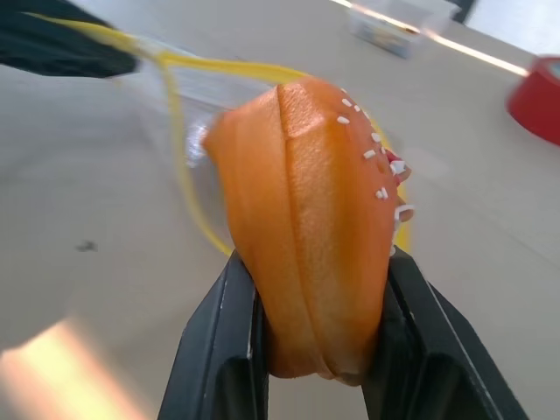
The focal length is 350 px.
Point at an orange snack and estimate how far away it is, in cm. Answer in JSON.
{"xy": [298, 155], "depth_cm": 6.2}
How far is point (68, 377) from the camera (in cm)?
13.9
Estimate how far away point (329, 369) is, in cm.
6.4
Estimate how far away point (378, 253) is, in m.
0.062
